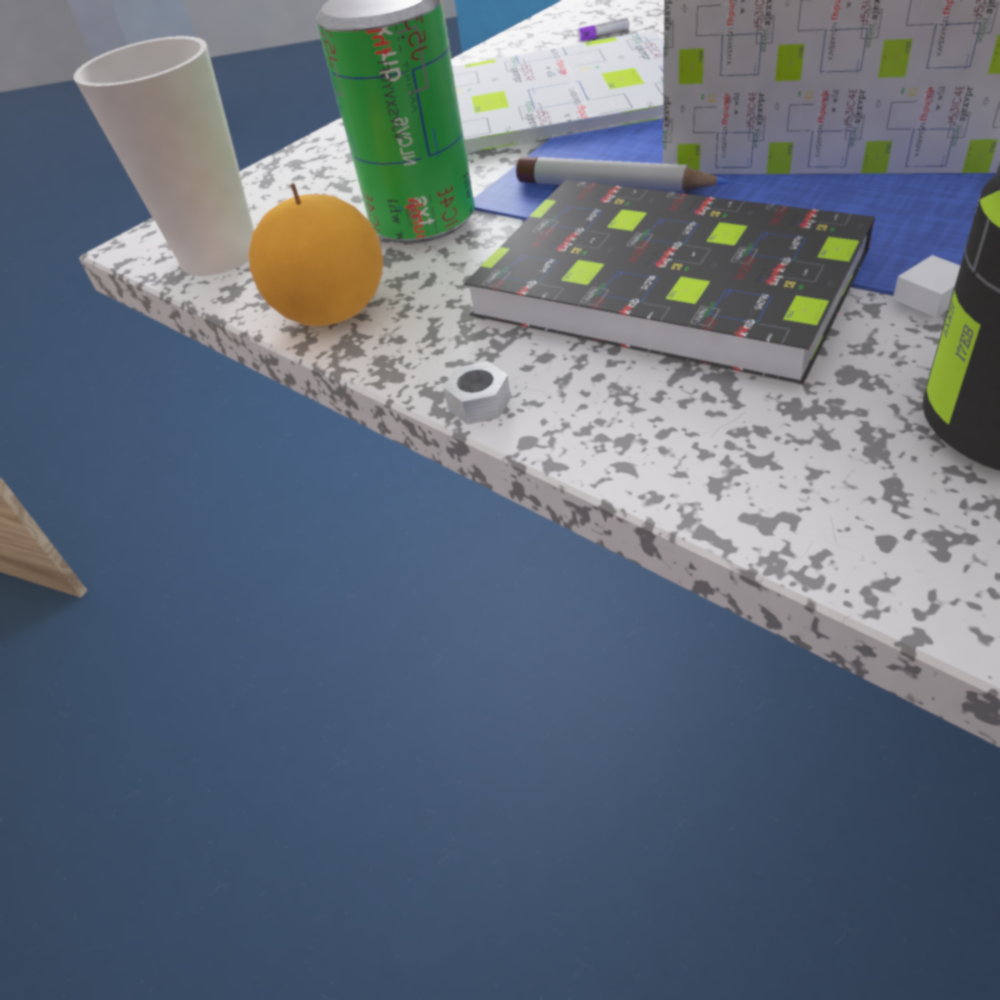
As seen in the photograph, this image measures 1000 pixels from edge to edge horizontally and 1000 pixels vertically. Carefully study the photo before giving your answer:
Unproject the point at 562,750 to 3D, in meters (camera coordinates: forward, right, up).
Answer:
(0.979, 0.073, -0.291)

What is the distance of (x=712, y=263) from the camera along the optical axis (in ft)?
1.332

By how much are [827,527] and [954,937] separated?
699 millimetres

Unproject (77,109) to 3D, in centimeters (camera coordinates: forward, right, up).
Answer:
(286.9, -143.9, 133.0)

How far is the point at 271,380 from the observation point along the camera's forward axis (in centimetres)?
158.4

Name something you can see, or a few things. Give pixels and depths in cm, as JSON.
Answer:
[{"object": "nut", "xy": [478, 402], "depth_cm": 37.1}, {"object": "cup", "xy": [174, 147], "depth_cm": 45.1}]

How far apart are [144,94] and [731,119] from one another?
1.047 ft

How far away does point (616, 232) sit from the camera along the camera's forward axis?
0.439 m

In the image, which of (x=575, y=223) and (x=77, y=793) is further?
(x=77, y=793)

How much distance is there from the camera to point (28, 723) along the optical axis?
1.106 meters

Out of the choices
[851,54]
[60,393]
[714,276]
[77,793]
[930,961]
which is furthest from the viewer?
[60,393]

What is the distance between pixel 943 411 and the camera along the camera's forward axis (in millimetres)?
320

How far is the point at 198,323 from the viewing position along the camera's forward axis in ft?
1.608

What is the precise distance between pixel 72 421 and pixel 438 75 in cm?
137.2

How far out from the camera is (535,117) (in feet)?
1.918

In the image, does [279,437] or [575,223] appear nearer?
[575,223]

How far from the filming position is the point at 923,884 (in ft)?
2.717

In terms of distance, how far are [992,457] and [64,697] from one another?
3.787 feet
